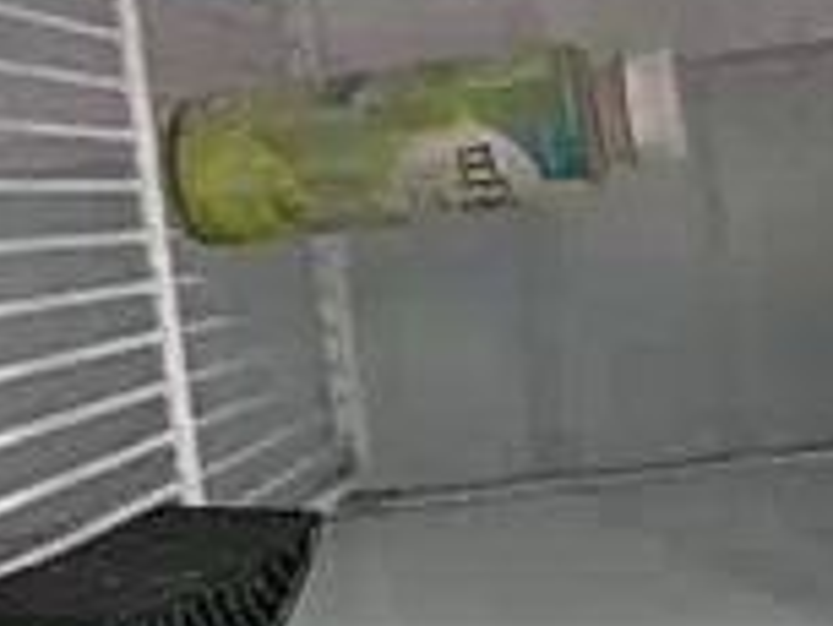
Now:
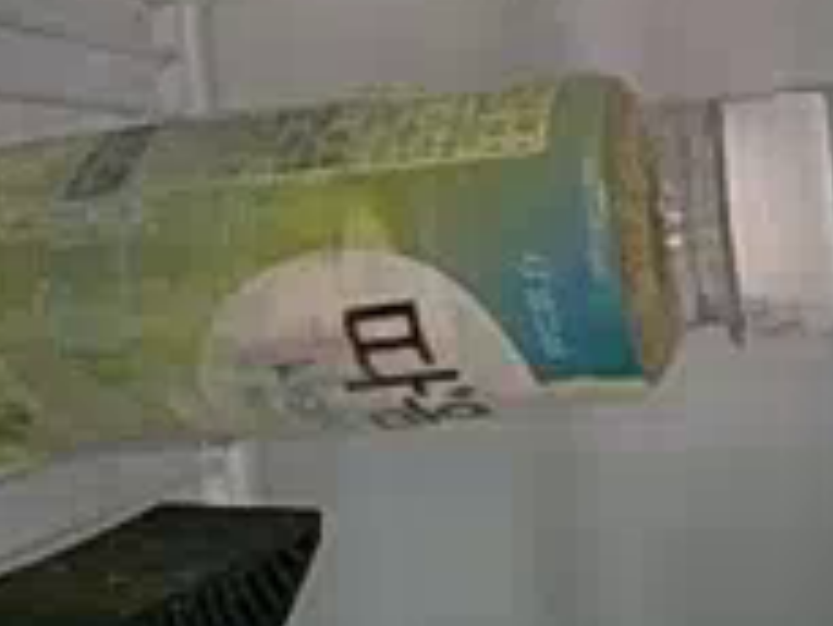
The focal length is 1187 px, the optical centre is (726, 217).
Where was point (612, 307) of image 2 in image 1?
[577, 146]
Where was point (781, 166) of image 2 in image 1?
[651, 84]
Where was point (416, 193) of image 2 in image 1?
[487, 96]
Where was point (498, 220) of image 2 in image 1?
[525, 108]
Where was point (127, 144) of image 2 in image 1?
[347, 82]
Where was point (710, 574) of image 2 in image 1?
[632, 354]
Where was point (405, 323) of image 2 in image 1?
[484, 155]
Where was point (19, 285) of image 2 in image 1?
[305, 143]
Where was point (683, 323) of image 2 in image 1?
[609, 157]
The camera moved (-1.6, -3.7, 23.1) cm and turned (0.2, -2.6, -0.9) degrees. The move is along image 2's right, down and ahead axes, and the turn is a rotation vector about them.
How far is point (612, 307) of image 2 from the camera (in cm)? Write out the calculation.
Match in image 1: (577, 146)
Lens distortion: small
With the camera's turn undone = (577, 146) rotated by (-0.2, 2.6, 0.9) degrees = (633, 149)
Shift in y = 149 − 307 = -158 px
Pixels from centre = 149 − 217 = -68 px
Depth = (focal length × move down − pixels from centre × move ahead) / shift = (1187 × (-3.7) − (-68) × 23.1) / (-158) = (-4391.9 − (-1570.8)) / (-158) = -2821.1 / (-158) = 17.9 cm
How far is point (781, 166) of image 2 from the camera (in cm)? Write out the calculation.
Match in image 1: (651, 84)
Lens distortion: small
With the camera's turn undone = (651, 84) rotated by (-0.2, 2.6, 0.9) degrees = (707, 88)
Shift in y = 88 − 166 = -78 px
Pixels from centre = 88 − 217 = -129 px
Depth = (focal length × move down − pixels from centre × move ahead) / shift = (1187 × (-3.7) − (-129) × 23.1) / (-78) = (-4391.9 − (-2979.9)) / (-78) = -1412 / (-78) = 18.1 cm
